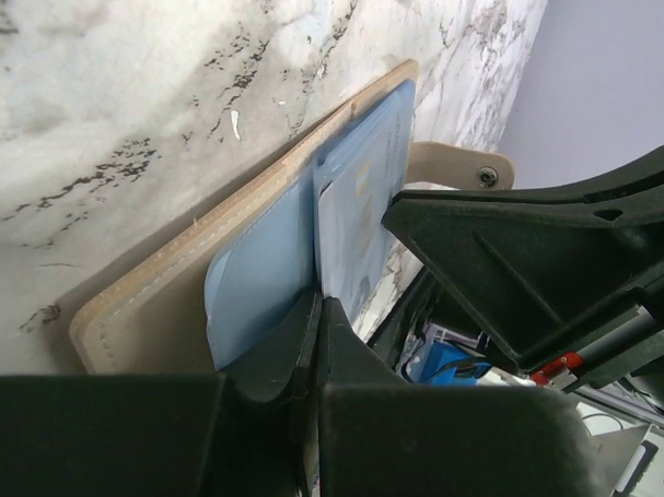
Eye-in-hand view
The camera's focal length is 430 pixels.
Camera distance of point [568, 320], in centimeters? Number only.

16.5

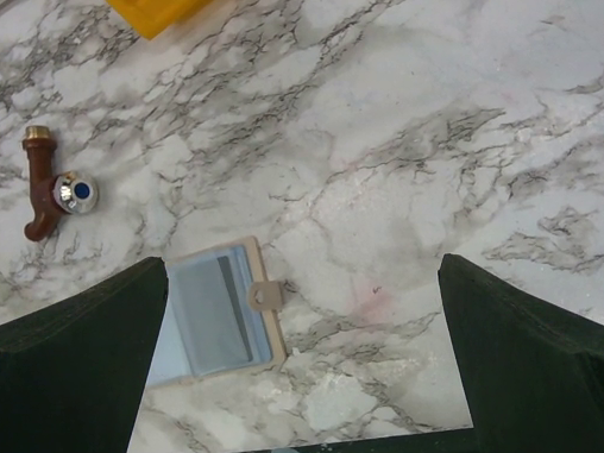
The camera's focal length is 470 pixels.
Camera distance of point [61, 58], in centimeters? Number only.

46.0

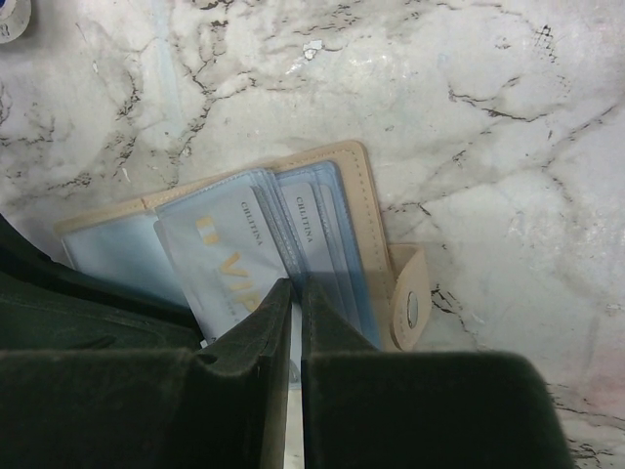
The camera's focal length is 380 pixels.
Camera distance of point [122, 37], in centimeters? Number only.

15.5

